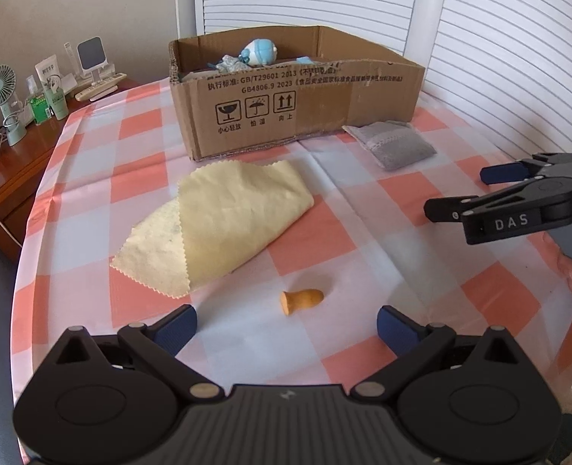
camera range to the small orange earplug located at column 302, row 301 ... 14.8 cm
the folded yellow cloth located at column 219, row 222 distance to camera ... 17.3 cm
the box located at column 291, row 105 observed depth ... 22.0 cm
deeper object, the point at column 154, row 128 vs the point at column 412, row 79 ... the point at column 154, row 128
depth of the point at column 231, row 94 ... 19.2 cm
true distance the folded yellow cloth located at column 219, row 222 to the point at column 412, row 79 ... 23.7 cm
depth of the point at column 264, row 163 ... 23.1 cm
